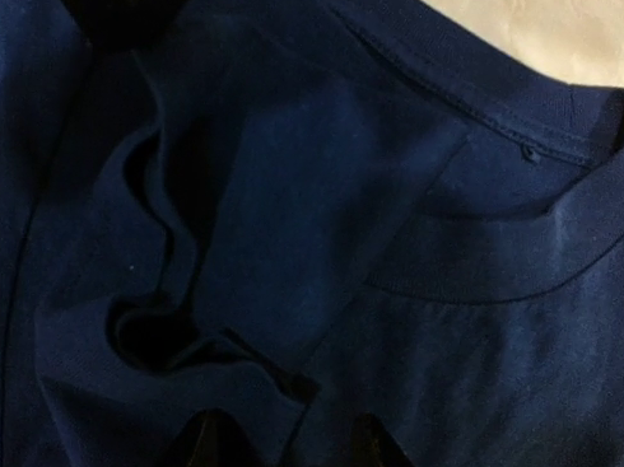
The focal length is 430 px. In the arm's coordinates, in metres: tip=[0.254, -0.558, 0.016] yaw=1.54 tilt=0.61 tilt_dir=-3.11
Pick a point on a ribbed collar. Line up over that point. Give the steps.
Ribbed collar: at (543, 257)
Spot straight below the gripper: (285, 430)
Error right in the image ≈ 0.070 m
Error up in the image ≈ 0.041 m
Image right, in the arm's axes = (cos(yaw), sin(yaw)) = (cos(1.54), sin(1.54)) = (0.031, 1.000)
Image up, in the arm's axes = (-sin(yaw), cos(yaw)) = (-1.000, 0.031)
Move = error right × image right + error up × image up = 0.070 × (0.031, 1.000) + 0.041 × (-1.000, 0.031) = (-0.039, 0.071) m
New position = tip + move = (0.254, -0.558) + (-0.039, 0.071) = (0.215, -0.487) m
Length of the move = √((-0.039)² + 0.071²) = 0.081 m
Lined up already (within 0.02 m)? 0.081 ≥ 0.02, so no
